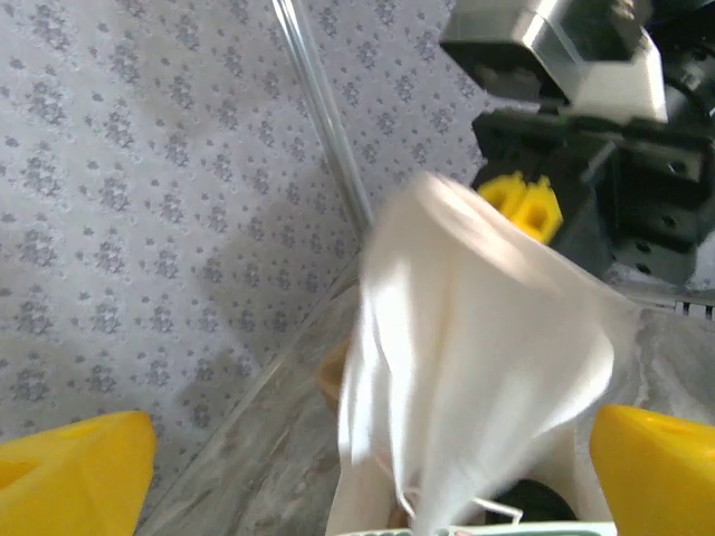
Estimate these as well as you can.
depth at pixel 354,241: 107 cm
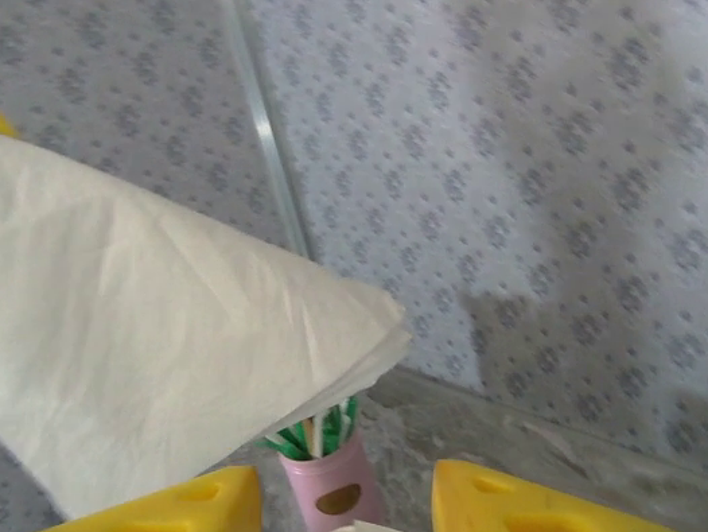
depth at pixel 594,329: 69 cm
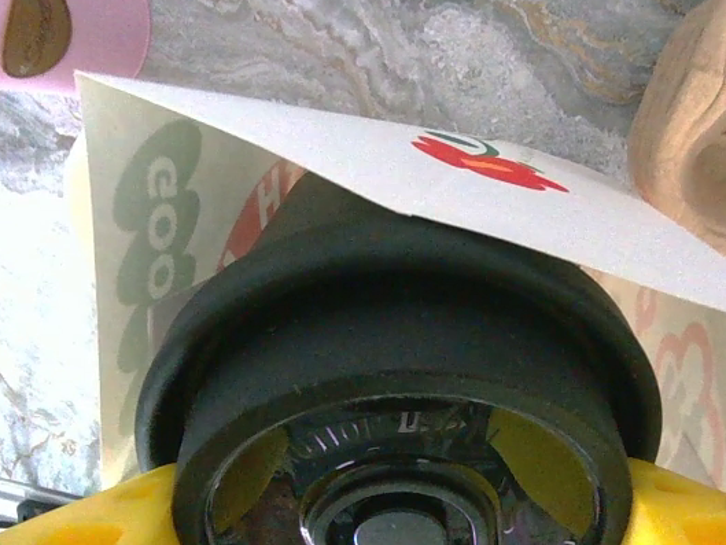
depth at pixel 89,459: 50 cm
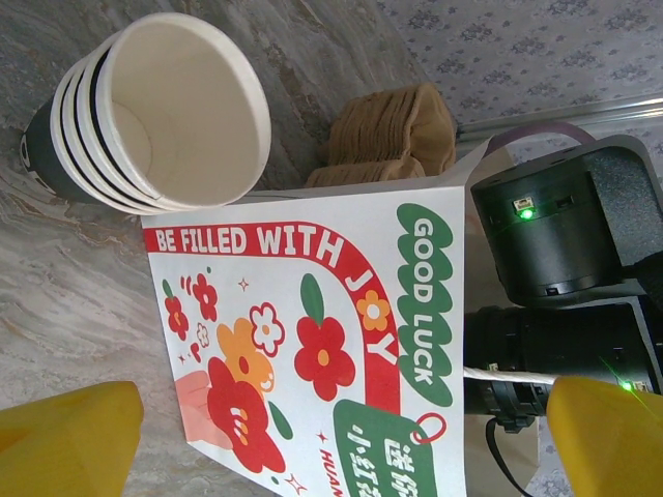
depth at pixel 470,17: 62 cm
